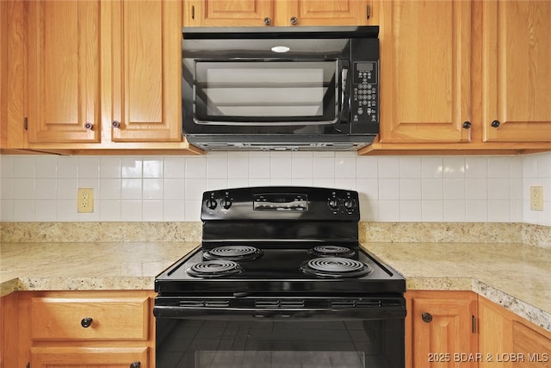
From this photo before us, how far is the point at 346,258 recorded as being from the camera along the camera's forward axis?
1533 mm

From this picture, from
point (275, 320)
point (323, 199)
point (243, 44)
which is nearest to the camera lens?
point (275, 320)

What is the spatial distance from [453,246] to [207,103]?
4.35 ft

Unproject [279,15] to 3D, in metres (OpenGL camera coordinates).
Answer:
(0.02, 0.71, -1.55)

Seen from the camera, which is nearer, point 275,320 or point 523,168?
point 275,320

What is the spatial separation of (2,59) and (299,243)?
1.52 meters

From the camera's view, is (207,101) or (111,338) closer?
(111,338)

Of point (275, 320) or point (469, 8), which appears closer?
point (275, 320)

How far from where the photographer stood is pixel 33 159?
73.9 inches

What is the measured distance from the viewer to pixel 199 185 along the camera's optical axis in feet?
6.20

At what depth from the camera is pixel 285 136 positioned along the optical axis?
1.51m

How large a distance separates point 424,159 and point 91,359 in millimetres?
1679

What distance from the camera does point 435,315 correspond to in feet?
3.96

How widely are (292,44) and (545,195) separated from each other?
1381 mm

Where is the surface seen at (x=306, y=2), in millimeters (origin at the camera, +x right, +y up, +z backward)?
(133, 770, -1547)

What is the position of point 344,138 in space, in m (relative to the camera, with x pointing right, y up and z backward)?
(0.29, 0.19, -1.52)

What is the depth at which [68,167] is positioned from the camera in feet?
6.18

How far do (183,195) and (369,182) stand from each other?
96 cm

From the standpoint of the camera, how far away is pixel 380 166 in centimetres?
188

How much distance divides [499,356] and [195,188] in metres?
1.43

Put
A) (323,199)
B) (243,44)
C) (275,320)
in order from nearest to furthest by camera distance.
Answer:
(275,320)
(243,44)
(323,199)

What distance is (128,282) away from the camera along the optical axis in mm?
1204

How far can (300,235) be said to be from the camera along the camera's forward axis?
5.87 feet
